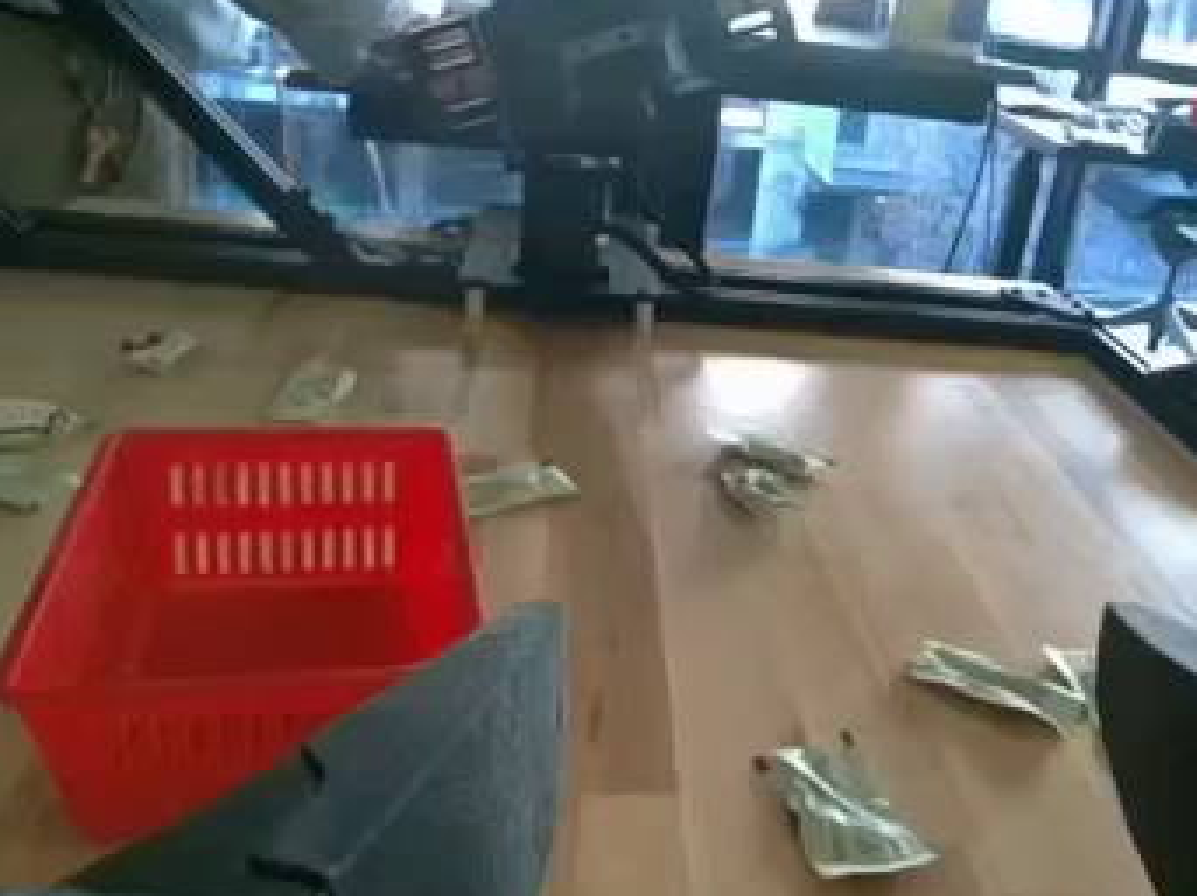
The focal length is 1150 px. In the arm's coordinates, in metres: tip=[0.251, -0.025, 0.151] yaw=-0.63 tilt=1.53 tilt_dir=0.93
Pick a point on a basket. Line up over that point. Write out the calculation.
Basket: at (250, 607)
Spot straight below the gripper: below the picture
Error right in the picture ≈ -0.159 m
Error up in the picture ≈ 0.245 m
Picture right, in the arm's axes = (cos(yaw), sin(yaw)) = (cos(-0.63), sin(-0.63)) = (0.808, -0.589)
Picture up, in the arm's axes = (-sin(yaw), cos(yaw)) = (0.589, 0.808)
Move = error right × picture right + error up × picture up = -0.159 × (0.808, -0.589) + 0.245 × (0.589, 0.808) = (0.016, 0.292) m
New position = tip + move = (0.251, -0.025) + (0.016, 0.292) = (0.267, 0.267) m
Length of the move = √(0.016² + 0.292²) = 0.292 m
Lined up before moving (within 0.02 m)? 0.292 ≥ 0.02, so no
